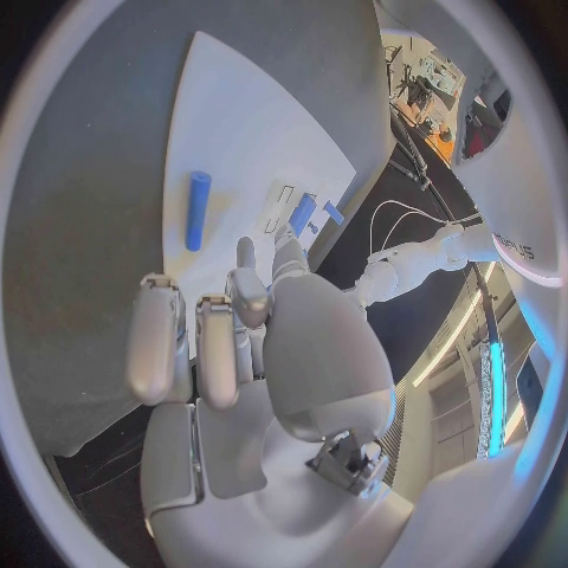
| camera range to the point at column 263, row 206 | 17.0 centimetres |
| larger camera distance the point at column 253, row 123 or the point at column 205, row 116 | The point at column 253, row 123 |
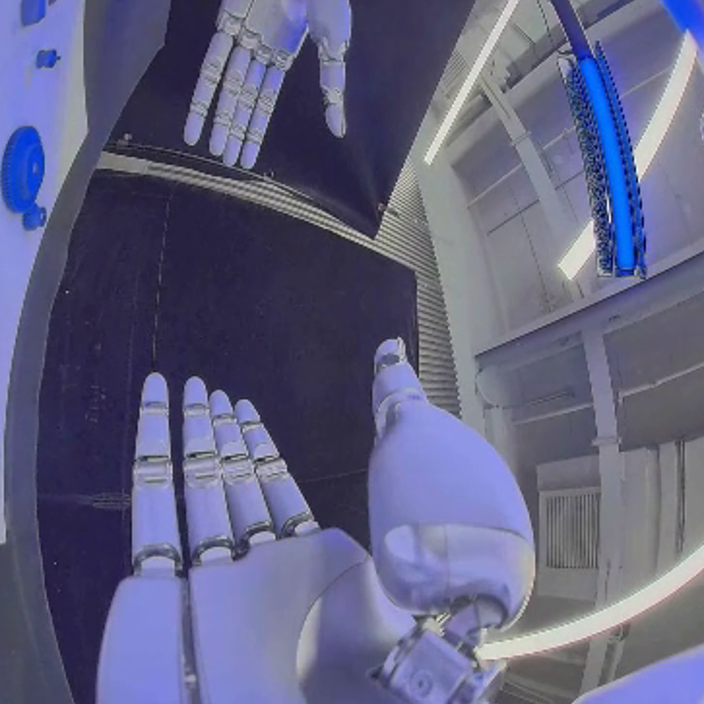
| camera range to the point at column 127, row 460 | 50.2 centimetres |
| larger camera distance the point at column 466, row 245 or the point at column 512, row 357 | The point at column 466, row 245 |
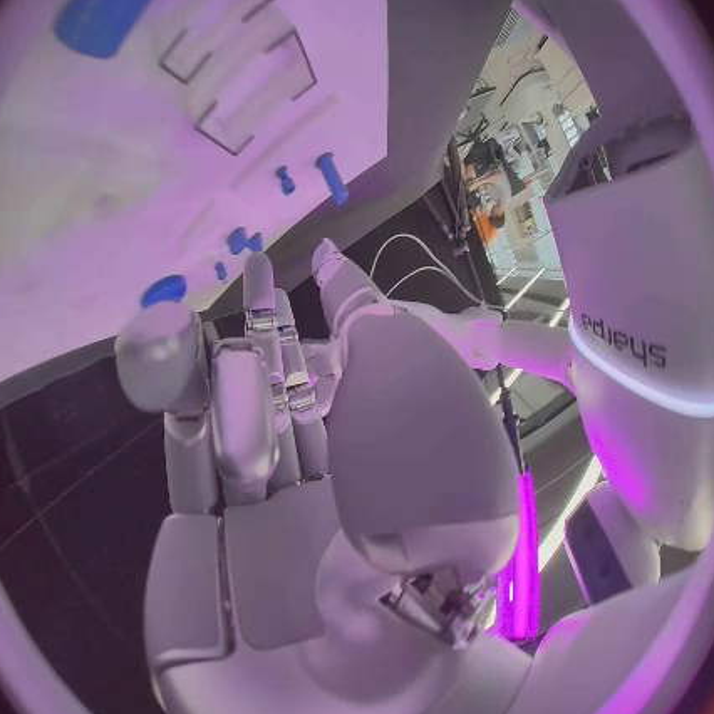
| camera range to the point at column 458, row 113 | 24.1 centimetres |
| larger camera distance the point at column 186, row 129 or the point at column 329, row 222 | The point at column 329, row 222 |
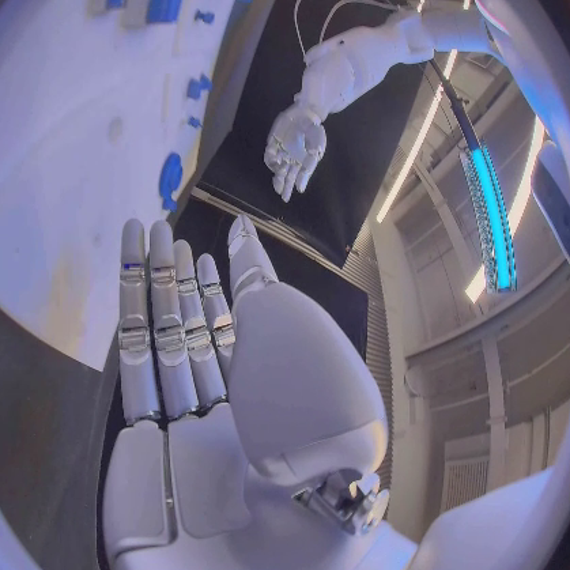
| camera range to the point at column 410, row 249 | 257.4 centimetres |
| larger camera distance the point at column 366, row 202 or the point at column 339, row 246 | The point at column 339, row 246 |
